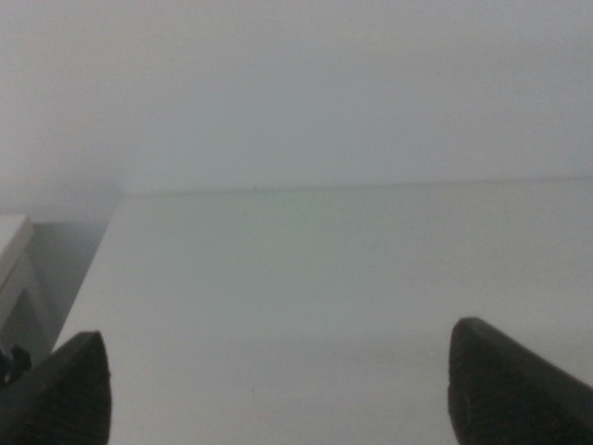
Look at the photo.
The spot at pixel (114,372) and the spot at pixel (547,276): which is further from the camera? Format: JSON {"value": "spot at pixel (547,276)"}
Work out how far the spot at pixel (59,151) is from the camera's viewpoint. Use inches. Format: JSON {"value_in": 26.0}
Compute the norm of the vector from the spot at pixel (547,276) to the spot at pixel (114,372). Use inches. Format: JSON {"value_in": 15.6}
